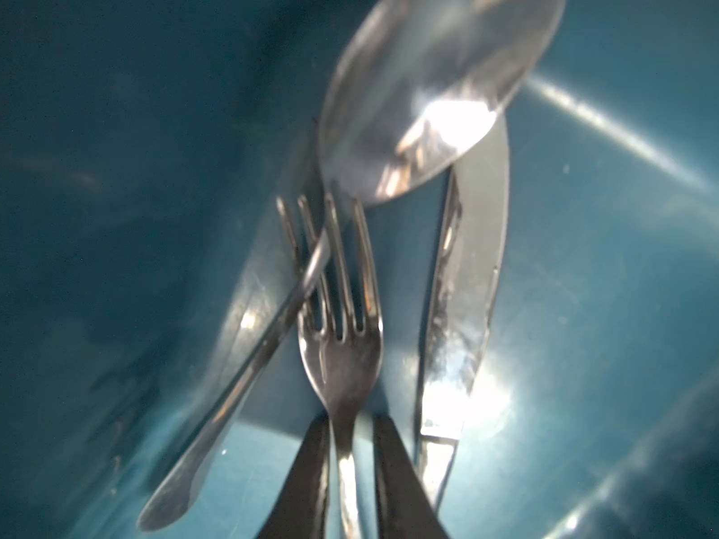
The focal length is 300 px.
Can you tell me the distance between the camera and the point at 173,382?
0.085 m

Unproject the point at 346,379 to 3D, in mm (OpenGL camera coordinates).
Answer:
(-4, -29, -87)

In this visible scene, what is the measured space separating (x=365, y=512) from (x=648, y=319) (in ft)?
0.282

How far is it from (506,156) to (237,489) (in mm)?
128

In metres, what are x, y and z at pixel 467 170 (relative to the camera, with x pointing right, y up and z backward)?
(0.024, 0.021, -0.070)

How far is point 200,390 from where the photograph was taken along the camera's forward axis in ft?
0.300

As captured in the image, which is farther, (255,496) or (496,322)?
(255,496)

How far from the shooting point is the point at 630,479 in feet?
0.333

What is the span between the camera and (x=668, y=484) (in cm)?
9.4

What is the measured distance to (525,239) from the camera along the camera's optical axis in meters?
0.078

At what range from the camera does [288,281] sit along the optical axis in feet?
0.260

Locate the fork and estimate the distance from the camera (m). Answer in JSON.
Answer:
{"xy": [340, 355], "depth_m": 0.085}

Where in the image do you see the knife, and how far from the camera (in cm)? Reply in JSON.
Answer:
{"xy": [468, 280], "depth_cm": 8.0}

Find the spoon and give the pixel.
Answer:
(422, 102)

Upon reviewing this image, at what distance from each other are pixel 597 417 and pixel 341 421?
0.078 metres

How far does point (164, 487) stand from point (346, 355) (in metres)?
0.084

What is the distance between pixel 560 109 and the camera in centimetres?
6.6

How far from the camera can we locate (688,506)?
90 millimetres

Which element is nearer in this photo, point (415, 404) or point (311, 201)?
point (311, 201)
